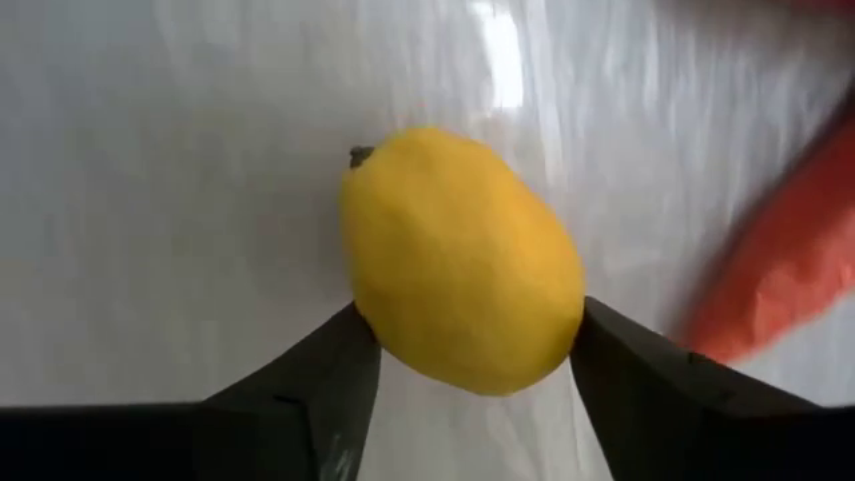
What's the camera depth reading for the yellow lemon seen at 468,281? ~82 millimeters.
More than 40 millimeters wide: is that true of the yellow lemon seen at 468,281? Yep.
